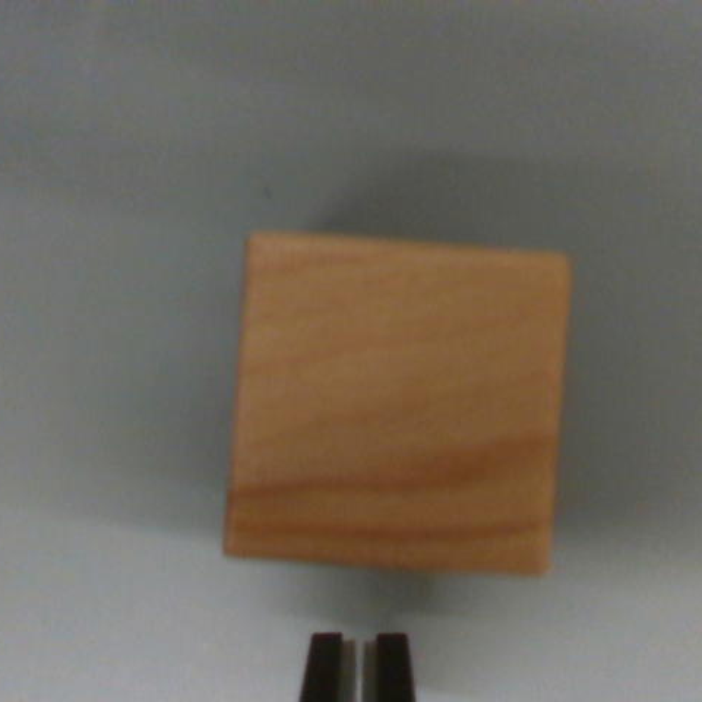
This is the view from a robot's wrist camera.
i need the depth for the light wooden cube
11.8 centimeters
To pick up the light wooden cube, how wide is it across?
4.3 centimeters
